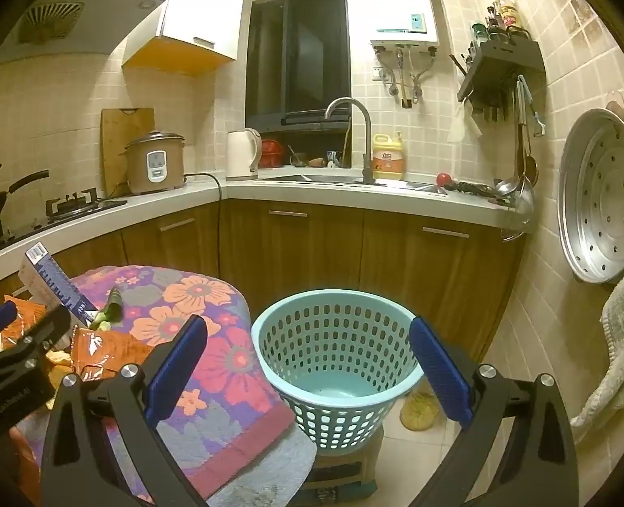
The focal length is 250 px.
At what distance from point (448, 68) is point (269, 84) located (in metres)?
1.097

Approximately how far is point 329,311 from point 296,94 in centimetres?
134.6

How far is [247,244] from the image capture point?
93.8cm

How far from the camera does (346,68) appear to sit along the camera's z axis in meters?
1.096

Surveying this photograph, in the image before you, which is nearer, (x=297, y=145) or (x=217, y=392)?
(x=217, y=392)

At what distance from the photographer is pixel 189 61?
2.940ft

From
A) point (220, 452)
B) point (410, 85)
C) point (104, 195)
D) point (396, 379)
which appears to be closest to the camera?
point (220, 452)

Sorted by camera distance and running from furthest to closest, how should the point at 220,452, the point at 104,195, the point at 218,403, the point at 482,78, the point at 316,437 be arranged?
1. the point at 104,195
2. the point at 482,78
3. the point at 316,437
4. the point at 218,403
5. the point at 220,452

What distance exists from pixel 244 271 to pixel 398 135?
94.1 centimetres

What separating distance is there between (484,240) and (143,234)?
977 millimetres

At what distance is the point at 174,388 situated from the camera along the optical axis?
69 millimetres

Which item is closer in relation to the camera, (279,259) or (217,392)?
(217,392)

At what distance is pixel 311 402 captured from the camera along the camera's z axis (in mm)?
235

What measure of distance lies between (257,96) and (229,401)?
5.645 feet

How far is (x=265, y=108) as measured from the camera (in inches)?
55.40

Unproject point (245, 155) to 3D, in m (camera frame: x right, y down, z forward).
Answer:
(-0.299, -0.442, 1.033)

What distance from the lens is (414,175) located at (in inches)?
43.57

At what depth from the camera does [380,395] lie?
24.1 cm

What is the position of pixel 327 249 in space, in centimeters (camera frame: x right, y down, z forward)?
(5.2, -1.3, 80.5)

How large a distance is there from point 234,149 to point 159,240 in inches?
22.79

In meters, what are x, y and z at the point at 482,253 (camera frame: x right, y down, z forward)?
(0.494, 0.001, 0.601)

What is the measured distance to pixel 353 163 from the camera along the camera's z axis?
1.233 meters

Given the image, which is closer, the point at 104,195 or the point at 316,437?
the point at 316,437
